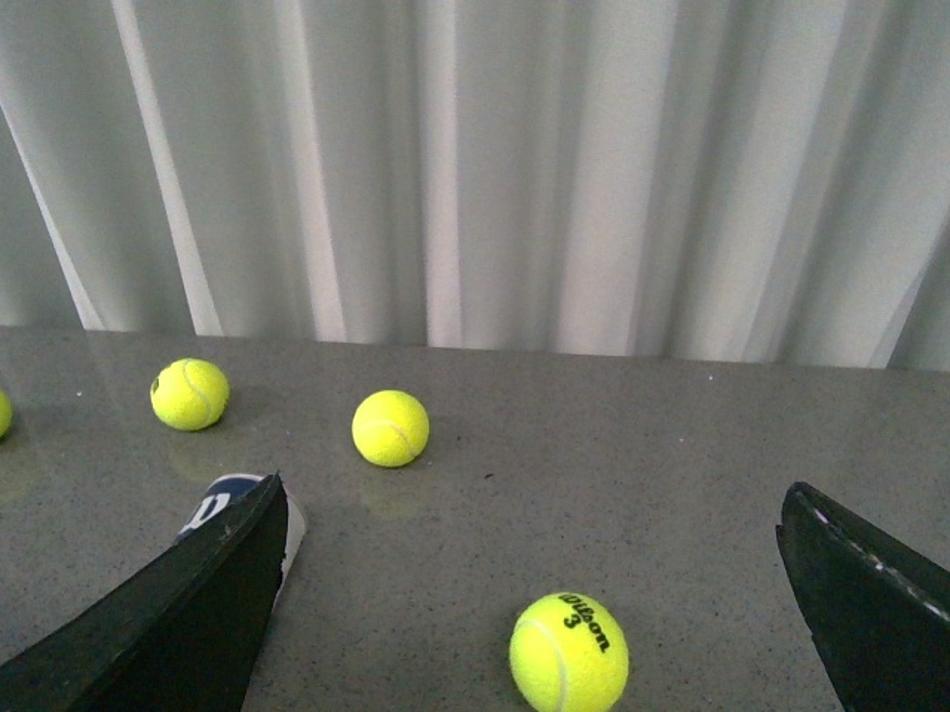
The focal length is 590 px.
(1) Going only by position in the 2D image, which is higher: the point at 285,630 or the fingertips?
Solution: The fingertips.
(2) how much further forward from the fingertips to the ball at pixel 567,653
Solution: Approx. 12.2 cm.
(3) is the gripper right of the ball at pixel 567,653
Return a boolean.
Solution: False
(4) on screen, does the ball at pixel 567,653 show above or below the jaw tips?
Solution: Below.
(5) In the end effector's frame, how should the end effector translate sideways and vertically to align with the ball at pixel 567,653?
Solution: 4.2 cm to the right and 22.7 cm down.
